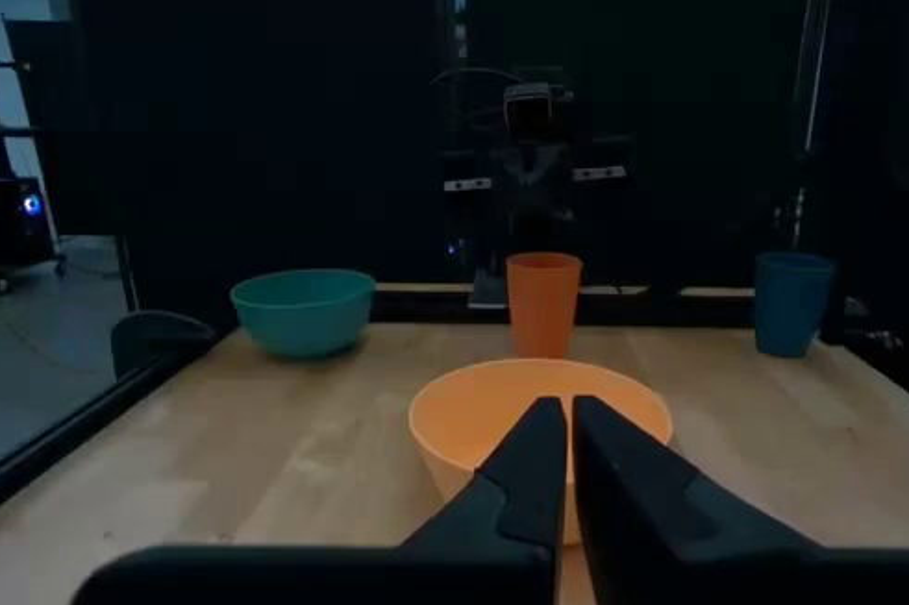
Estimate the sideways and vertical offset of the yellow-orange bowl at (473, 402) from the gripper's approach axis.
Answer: Move the gripper 0.035 m to the left and 0.136 m down.
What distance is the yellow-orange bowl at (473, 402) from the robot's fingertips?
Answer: Looks like 0.305 m.
